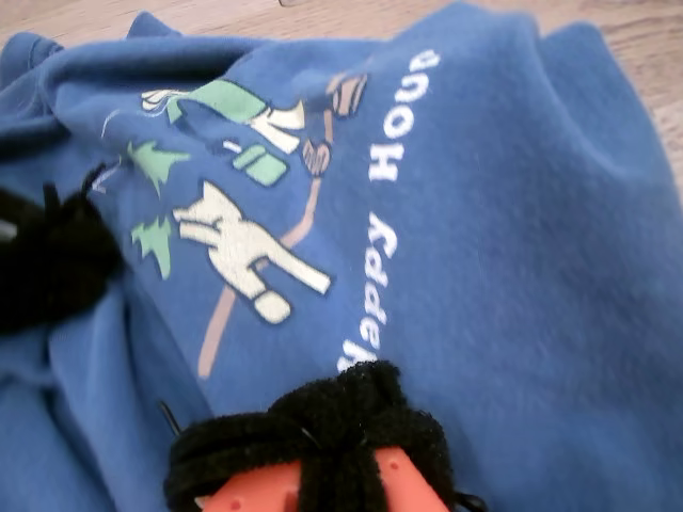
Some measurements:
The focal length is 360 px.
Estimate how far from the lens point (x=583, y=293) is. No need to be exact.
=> 10 cm
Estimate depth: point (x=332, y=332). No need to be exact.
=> 11 cm
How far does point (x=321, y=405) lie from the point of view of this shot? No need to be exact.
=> 9 cm
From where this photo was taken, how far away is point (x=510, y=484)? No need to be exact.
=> 10 cm
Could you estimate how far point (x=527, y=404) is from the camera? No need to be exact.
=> 10 cm
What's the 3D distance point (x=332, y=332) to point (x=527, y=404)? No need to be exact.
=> 6 cm
